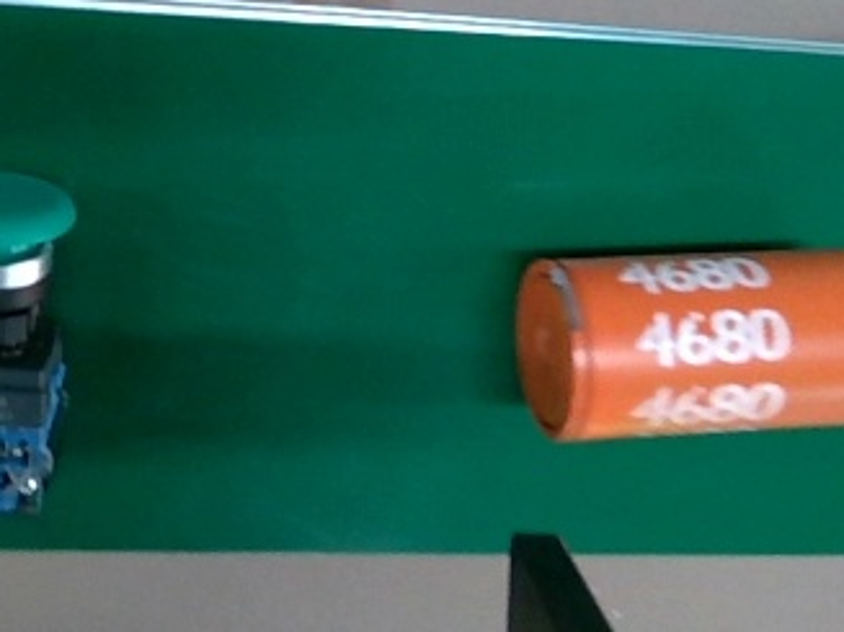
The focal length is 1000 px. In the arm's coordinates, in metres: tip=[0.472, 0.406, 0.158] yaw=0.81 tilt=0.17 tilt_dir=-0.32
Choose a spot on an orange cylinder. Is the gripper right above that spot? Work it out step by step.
Orange cylinder: at (711, 346)
Where the gripper would land: (217, 332)
Error right in the picture ~ 0.115 m
Error up in the picture ~ 0.002 m
Picture right, in the arm's axes = (cos(yaw), sin(yaw)) = (cos(0.81), sin(0.81)) = (0.689, 0.724)
Picture up, in the arm's axes = (-sin(yaw), cos(yaw)) = (-0.724, 0.689)
Move = error right * picture right + error up * picture up = 0.115 * (0.689, 0.724) + 0.002 * (-0.724, 0.689) = (0.078, 0.085) m
Target = tip + move = (0.472, 0.406) + (0.078, 0.085) = (0.550, 0.491) m
Distance to move = sqrt(0.078**2 + 0.085**2) = 0.115 m
Lined up (within 0.02 m)? 0.115 >= 0.02, so no
